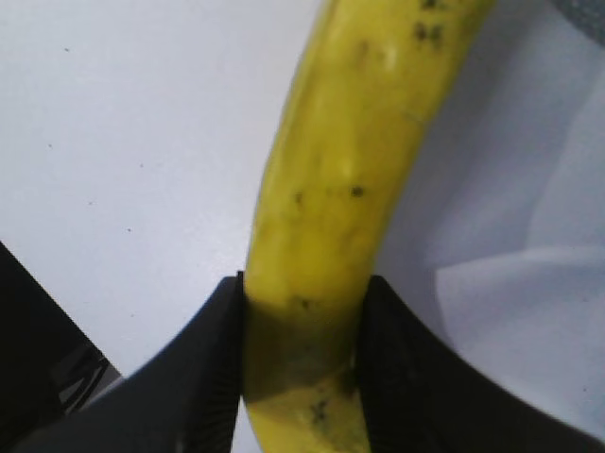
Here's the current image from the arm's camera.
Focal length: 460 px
the banana near (350, 169) distance to camera (centimeters):
8.9
distance the surface at (158, 391) to the banana near (350, 169) (centimeters):
5.1
the surface at (514, 40) depth (from camera) (centimeters):
12.1
